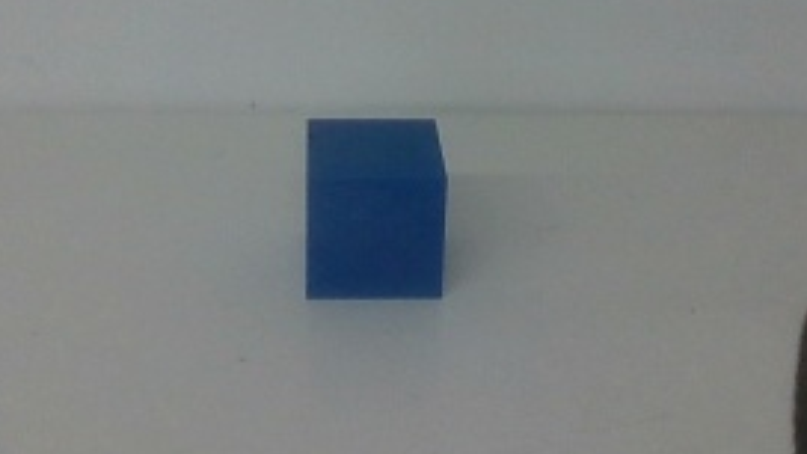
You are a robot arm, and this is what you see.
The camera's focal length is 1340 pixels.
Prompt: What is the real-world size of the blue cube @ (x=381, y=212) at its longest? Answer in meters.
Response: Approximately 0.069 meters

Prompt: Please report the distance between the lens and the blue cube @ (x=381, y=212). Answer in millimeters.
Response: Approximately 479 millimeters

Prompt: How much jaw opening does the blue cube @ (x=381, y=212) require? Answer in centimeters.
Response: Approximately 4.9 centimeters

